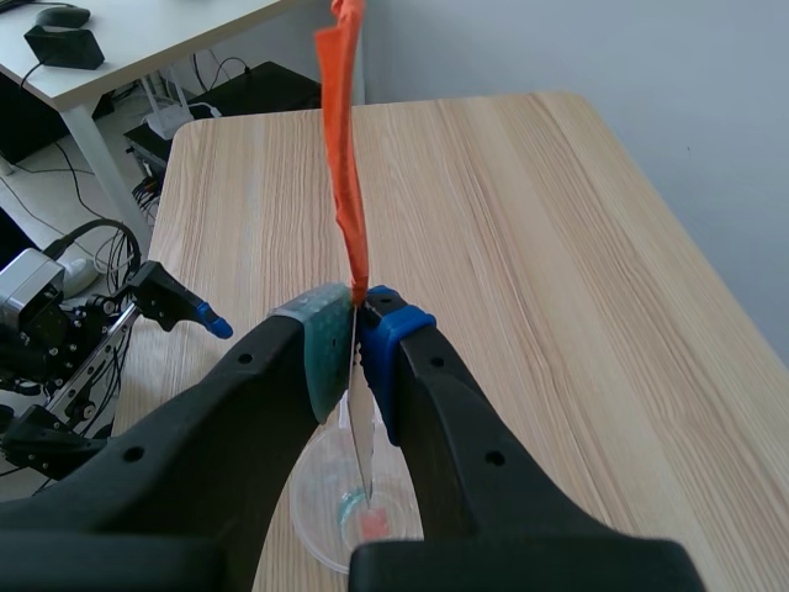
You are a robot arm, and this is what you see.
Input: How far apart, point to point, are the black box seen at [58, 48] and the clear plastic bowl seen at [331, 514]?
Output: 86.0 centimetres
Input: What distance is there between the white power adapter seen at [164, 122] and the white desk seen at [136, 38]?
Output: 31.3 centimetres
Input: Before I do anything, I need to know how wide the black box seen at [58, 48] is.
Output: 6.4 centimetres
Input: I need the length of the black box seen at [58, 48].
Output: 10.9 centimetres
